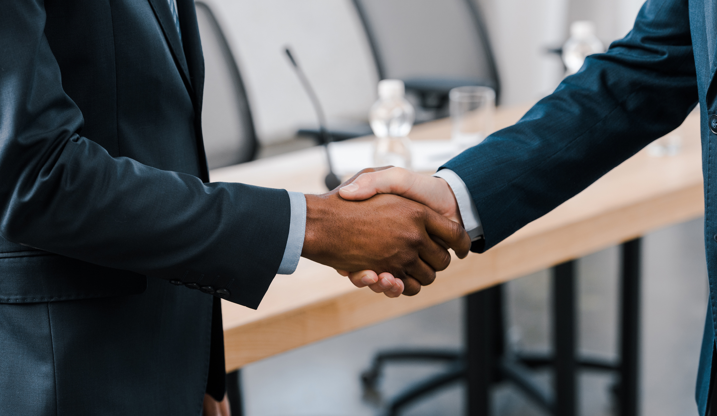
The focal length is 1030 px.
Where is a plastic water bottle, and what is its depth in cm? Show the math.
Location: (392, 125)
Endpoints: (391, 79), (393, 165)
Size in the image = sqrt((393 - 391)**2 + (165 - 79)**2) = 86 px
Real size ~ 19.8 cm
Distance = focal length * real size / size in the image = 1030 * 19.8 / 86 = 237.1 cm
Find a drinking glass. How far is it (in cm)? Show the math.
Location: (471, 114)
Endpoints: (465, 149), (477, 87)
Size in the image = sqrt((477 - 465)**2 + (149 - 87)**2) = 63 px
Real size ~ 15.5 cm
Distance = focal length * real size / size in the image = 1030 * 15.5 / 63 = 253.4 cm
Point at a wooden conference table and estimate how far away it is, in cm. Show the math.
Location: (507, 260)
Endpoints: (224, 303), (701, 181)
Size in the image = sqrt((701 - 224)**2 + (303 - 181)**2) = 492 px
Real size ~ 97.7 cm
Distance = focal length * real size / size in the image = 1030 * 97.7 / 492 = 204.5 cm
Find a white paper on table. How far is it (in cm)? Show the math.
Location: (364, 155)
Endpoints: (331, 157), (457, 153)
Size in the image = sqrt((457 - 331)**2 + (157 - 153)**2) = 126 px
Real size ~ 30.1 cm
Distance = focal length * real size / size in the image = 1030 * 30.1 / 126 = 246.1 cm
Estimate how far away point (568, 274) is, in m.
2.57
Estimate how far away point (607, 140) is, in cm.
186.0
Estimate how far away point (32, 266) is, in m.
1.51
